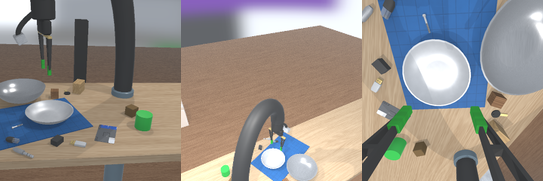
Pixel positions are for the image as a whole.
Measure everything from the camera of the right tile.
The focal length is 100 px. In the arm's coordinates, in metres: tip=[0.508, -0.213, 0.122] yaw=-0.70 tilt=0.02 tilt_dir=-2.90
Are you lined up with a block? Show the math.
Block: at (496, 100)
Spot straight below the gripper: (447, 74)
Offset right in the image ≈ 0.119 m
Offset up in the image ≈ -0.056 m
Image right, in the arm's axes = (cos(yaw), sin(yaw)) = (cos(-0.70), sin(-0.70)) = (0.765, -0.644)
Image up, in the arm's axes = (-sin(yaw), cos(yaw)) = (0.644, 0.765)
Move = offset right · image right + offset up · image up = 0.119 · (0.765, -0.644) + (-0.056) · (0.644, 0.765) = (0.055, -0.119) m
New position = tip + move = (0.508, -0.213) + (0.055, -0.119) = (0.563, -0.332) m
Distance to move = √(0.055² + (-0.119)²) = 0.131 m
Lined up (within 0.02 m)? 0.131 ≥ 0.02, so no
